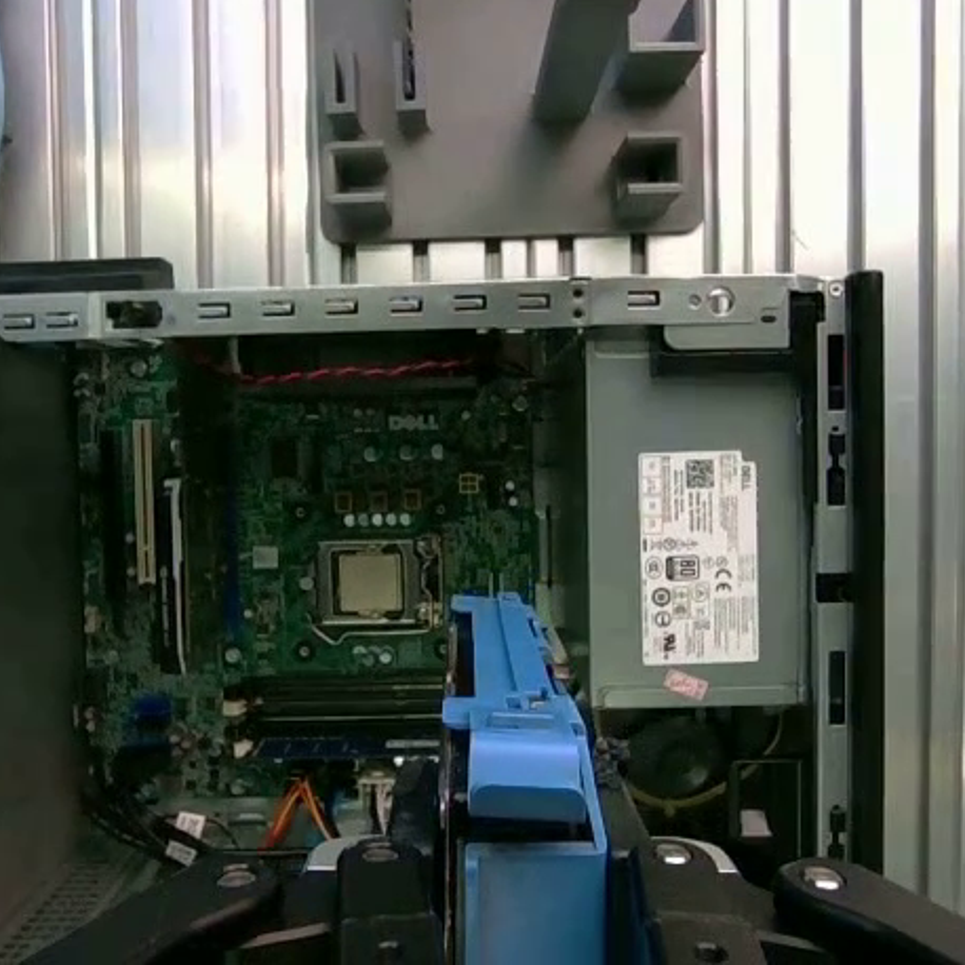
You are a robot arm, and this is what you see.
1. How much length does the grey power supply box located at x=690, y=523 have? A rough figure will do. Spell it out.
fourteen centimetres
2. What's the grey power supply box located at x=690, y=523's width? A rough figure will do. Spell it out.
nine centimetres
3. The grey power supply box located at x=690, y=523 — depth? A rough figure will do. Spell it out.
thirty centimetres
